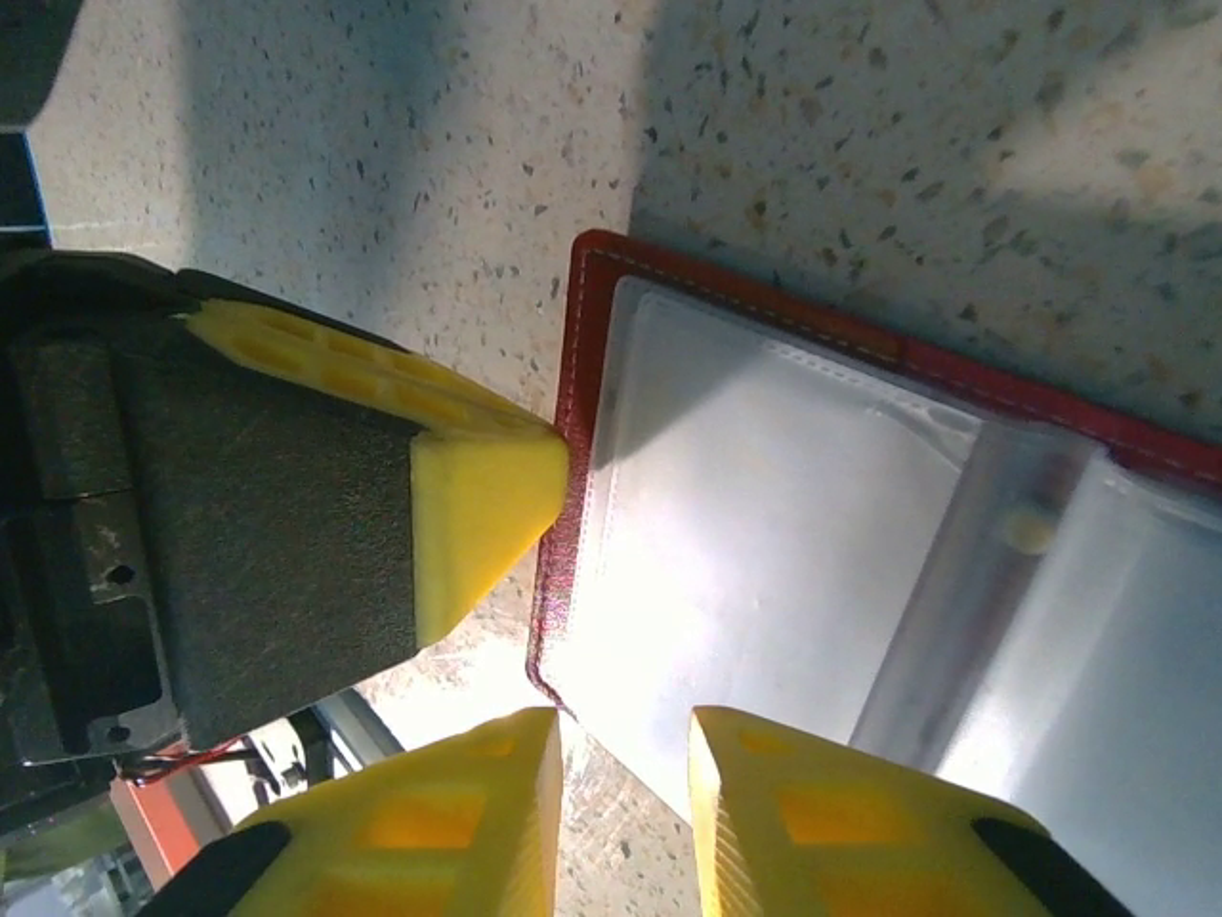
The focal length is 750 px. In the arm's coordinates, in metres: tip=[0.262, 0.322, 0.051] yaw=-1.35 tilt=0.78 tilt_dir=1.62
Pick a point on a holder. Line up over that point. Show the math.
Holder: at (802, 554)
Going straight down, the gripper lands at: (788, 628)
Offset right in the picture ≈ 0.001 m
Offset up in the picture ≈ 0.013 m
Picture right, in the arm's axes = (cos(yaw), sin(yaw)) = (cos(-1.35), sin(-1.35)) = (0.219, -0.976)
Picture up, in the arm's axes = (-sin(yaw), cos(yaw)) = (0.976, 0.219)
Move = offset right · picture right + offset up · picture up = 0.001 · (0.219, -0.976) + 0.013 · (0.976, 0.219) = (0.013, 0.002) m
Target = tip + move = (0.262, 0.322) + (0.013, 0.002) = (0.275, 0.324) m
Distance to move = √(0.013² + 0.002²) = 0.013 m
Already lined up (within 0.02 m)? 0.013 < 0.02, so yes
